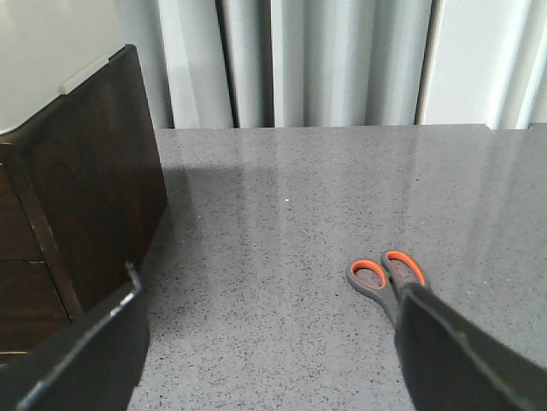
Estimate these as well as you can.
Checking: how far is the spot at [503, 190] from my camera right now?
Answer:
22.3 inches
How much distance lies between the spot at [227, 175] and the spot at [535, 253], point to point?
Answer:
15.8 inches
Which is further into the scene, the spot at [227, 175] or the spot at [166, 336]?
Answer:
the spot at [227, 175]
